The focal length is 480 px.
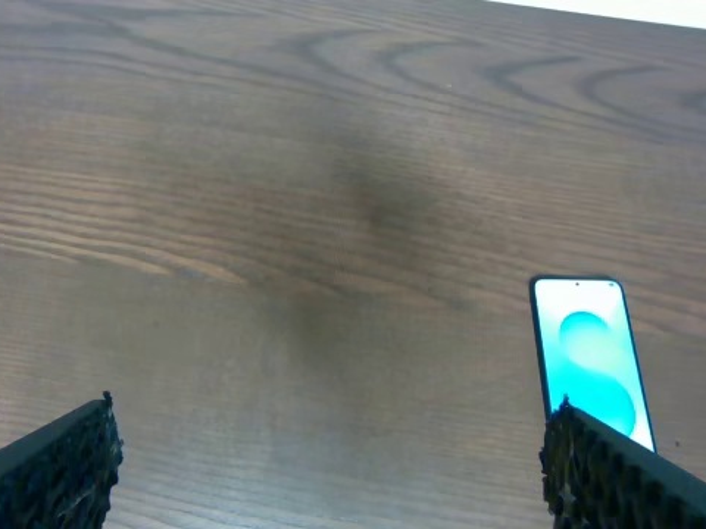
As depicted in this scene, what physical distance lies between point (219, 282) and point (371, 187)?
153mm

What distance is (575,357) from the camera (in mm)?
371

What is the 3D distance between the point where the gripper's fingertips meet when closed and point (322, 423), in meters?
0.26

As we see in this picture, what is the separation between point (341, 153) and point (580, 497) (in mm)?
373

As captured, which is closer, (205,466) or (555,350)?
(205,466)

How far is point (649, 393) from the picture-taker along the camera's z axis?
37.3cm

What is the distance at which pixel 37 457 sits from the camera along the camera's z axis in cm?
7.3

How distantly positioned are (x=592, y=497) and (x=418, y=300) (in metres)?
0.30

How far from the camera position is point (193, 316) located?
36.5 centimetres

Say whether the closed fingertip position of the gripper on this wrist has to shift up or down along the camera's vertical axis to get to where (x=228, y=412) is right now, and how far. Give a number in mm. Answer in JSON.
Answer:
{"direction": "down", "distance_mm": 73}

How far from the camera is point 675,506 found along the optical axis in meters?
0.07

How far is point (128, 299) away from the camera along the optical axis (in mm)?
366

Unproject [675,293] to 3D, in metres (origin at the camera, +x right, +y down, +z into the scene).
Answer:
(0.271, 0.024, 0.406)

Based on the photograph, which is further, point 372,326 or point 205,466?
point 372,326

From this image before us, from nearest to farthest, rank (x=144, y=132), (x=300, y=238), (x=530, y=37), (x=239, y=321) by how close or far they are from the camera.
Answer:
(x=239, y=321) → (x=300, y=238) → (x=144, y=132) → (x=530, y=37)

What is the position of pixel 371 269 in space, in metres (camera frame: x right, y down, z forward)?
(0.015, 0.004, 0.392)

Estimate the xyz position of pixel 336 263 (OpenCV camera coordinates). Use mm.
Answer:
(-14, -1, 391)

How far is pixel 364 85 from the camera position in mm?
462

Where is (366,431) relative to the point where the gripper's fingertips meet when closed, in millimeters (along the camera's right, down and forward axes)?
(14, 87, 250)

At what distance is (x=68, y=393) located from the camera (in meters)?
0.34

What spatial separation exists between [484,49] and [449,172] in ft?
0.52

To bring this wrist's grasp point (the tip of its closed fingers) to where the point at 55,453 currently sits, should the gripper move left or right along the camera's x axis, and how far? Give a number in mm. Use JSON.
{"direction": "left", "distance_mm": 45}

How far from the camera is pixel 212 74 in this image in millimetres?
453

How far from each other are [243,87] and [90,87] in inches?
5.61

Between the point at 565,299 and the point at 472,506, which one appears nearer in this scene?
the point at 472,506

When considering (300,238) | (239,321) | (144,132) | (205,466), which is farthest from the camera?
(144,132)

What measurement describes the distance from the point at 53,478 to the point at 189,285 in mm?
308
